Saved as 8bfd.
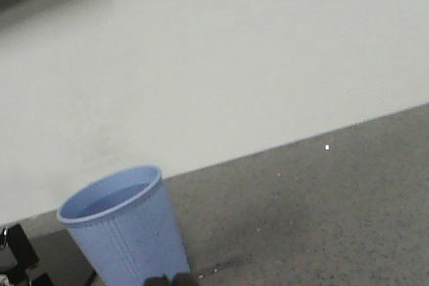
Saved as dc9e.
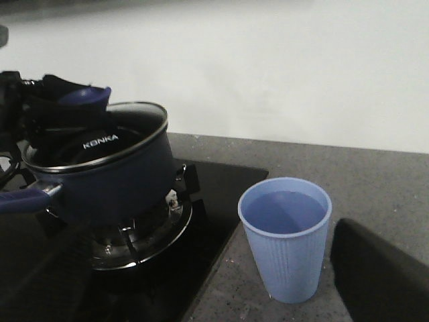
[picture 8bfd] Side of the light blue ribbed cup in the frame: left.
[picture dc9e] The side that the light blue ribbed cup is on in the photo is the right.
